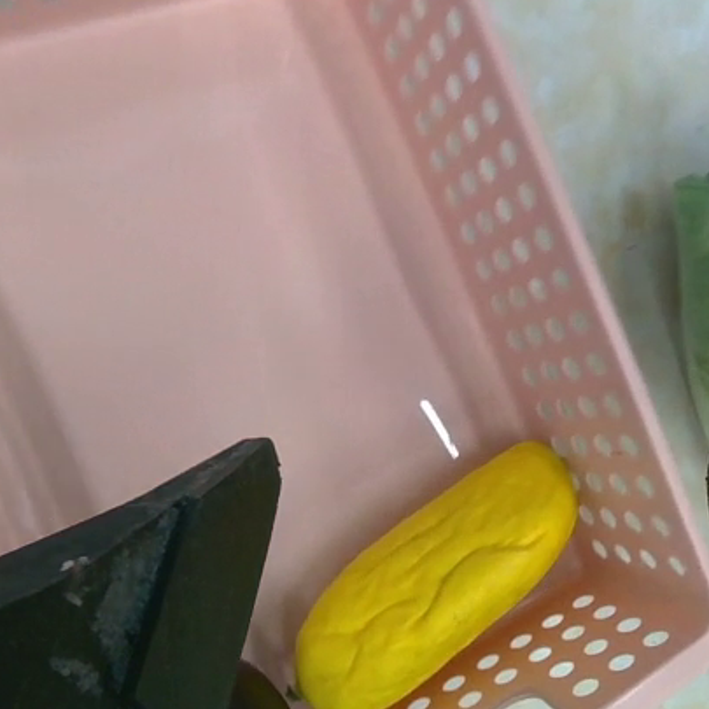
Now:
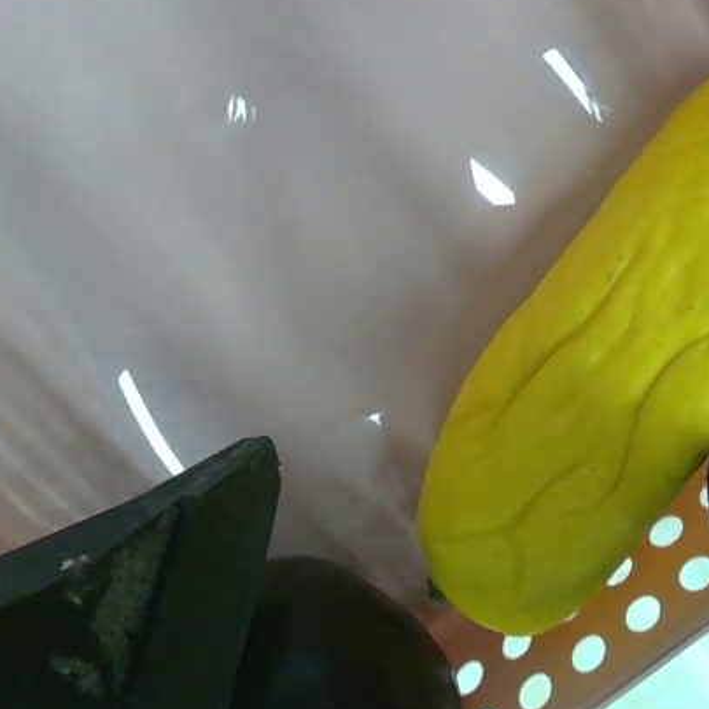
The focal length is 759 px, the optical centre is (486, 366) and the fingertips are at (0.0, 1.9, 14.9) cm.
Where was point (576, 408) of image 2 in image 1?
[419, 571]
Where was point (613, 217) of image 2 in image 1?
[455, 490]
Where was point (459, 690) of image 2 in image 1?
out of view
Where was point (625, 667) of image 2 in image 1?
out of view
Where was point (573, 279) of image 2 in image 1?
[429, 513]
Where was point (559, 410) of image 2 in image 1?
[409, 571]
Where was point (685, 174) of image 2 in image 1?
[494, 472]
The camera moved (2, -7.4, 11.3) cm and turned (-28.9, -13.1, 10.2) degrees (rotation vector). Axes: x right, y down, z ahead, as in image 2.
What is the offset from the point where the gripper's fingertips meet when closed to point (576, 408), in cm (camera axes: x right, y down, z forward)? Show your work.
Match in image 1: (419, 571)
Lens distortion: small
Corrected for the turn = (419, 571) rotated by (28.9, 13.1, -10.2) degrees = (599, 173)
Parallax in y = 173 - 408 = -235 px
Pixels from centre = 173 - 366 = -193 px
Depth = (focal length * move down - pixels from centre * move ahead) / parallax = (759 * (-7.4) - (-193) * 11.3) / (-235) = (-5616.6 - (-2180.9)) / (-235) = -3435.7 / (-235) = 14.6 cm
Right of the camera = (x - centre x) * depth / focal length = (576 - 486) * 14.6 / 759 = 1.7 cm
Down from the camera = (y - centre y) * depth / focal length = (408 - 366) * 14.6 / 759 = 0.8 cm
Offset = (right, down, depth) - fingertips = (1.7, 0.8, 14.6) - (0.0, 1.9, 14.9) = (1.7, -1.1, -0.3) cm
Between the fingers? maybe
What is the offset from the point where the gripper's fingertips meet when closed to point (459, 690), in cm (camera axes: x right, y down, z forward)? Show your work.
Match in image 1: out of view, so can't triangulate
Estimated depth: about 16.6 cm
Right of the camera = (x - centre x) * depth / focal length = (459 - 486) * 16.6 / 759 = -0.6 cm
Down from the camera = (y - centre y) * depth / focal length = (690 - 366) * 16.6 / 759 = 7.1 cm
Offset = (right, down, depth) - fingertips = (-0.6, 7.1, 16.6) - (0.0, 1.9, 14.9) = (-0.6, 5.2, 1.7) cm
Between the fingers? no
